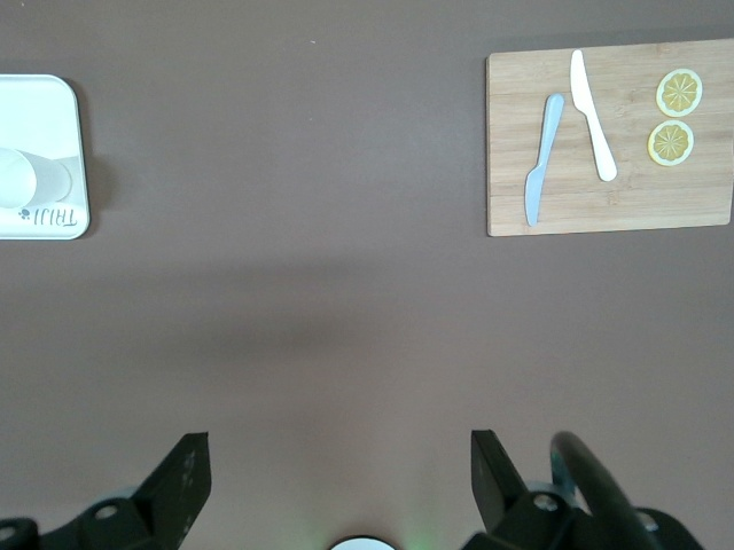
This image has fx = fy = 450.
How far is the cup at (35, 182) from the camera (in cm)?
60.6
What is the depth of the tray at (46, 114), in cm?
61.4
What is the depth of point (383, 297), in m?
0.645
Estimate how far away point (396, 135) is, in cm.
60.5
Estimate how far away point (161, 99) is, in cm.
60.1
